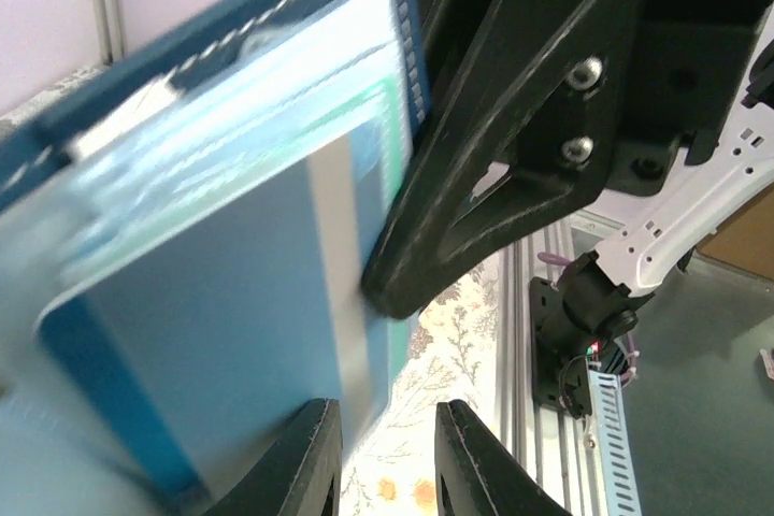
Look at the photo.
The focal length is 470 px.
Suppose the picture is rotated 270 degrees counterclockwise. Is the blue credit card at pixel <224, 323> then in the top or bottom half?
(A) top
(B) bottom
(A) top

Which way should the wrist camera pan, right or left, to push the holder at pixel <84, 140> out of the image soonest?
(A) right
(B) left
(A) right

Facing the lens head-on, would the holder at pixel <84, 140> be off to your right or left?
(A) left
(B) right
(B) right

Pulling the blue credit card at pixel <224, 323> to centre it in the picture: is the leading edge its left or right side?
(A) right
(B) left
(A) right

